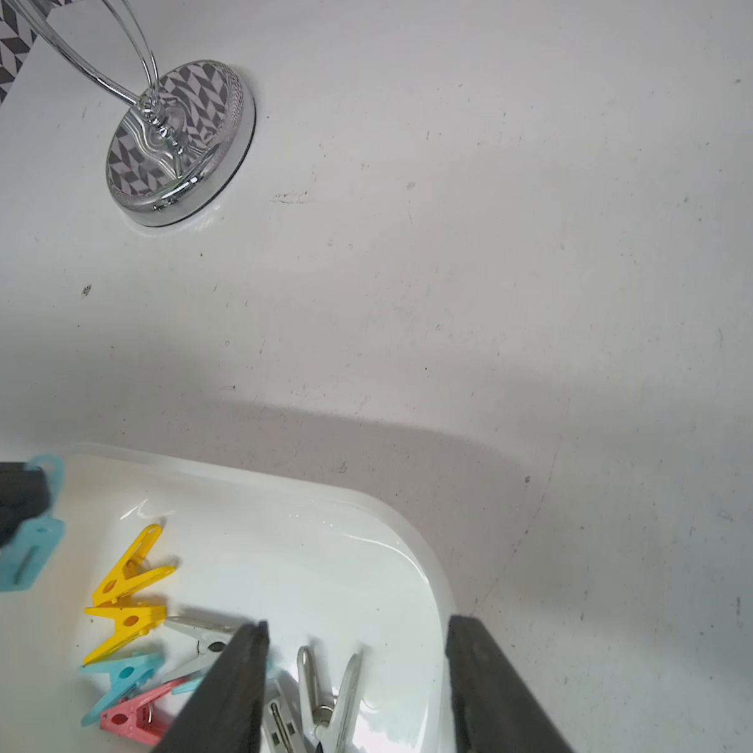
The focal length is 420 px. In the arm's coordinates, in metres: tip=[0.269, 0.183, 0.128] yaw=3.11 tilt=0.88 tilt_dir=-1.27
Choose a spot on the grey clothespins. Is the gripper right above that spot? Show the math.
Grey clothespins: pixel (349, 701)
Going straight down, the gripper lands at: (420, 593)
Error right in the picture ≈ -0.036 m
Error up in the picture ≈ -0.044 m
Picture right, in the arm's axes = (cos(yaw), sin(yaw)) = (cos(3.11), sin(3.11)) = (-1.000, 0.032)
Picture up, in the arm's axes = (-sin(yaw), cos(yaw)) = (-0.032, -1.000)
Move = error right · picture right + error up · picture up = -0.036 · (-1.000, 0.032) + (-0.044) · (-0.032, -1.000) = (0.037, 0.043) m
Goal = tip + move = (0.269, 0.183) + (0.037, 0.043) = (0.306, 0.226) m
Distance to move = √(0.037² + 0.043²) = 0.057 m
Lined up (within 0.02 m)? 0.057 ≥ 0.02, so no
